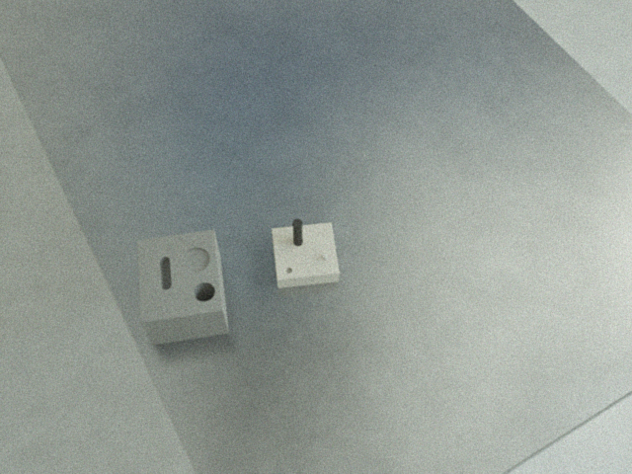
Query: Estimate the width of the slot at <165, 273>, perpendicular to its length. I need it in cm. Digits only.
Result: 1.1
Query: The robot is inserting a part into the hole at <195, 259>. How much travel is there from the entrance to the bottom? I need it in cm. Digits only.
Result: 0.4
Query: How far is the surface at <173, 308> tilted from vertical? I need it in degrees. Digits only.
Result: 90
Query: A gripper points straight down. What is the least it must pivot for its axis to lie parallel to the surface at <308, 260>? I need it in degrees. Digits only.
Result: 90
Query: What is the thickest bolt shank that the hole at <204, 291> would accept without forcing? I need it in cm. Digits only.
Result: 2.2
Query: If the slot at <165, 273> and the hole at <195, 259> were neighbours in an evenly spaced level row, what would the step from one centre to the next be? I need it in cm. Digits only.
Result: 3.4
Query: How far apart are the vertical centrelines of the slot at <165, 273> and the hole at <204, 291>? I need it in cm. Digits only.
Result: 4.7
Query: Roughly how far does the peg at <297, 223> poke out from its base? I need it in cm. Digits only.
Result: 4.1
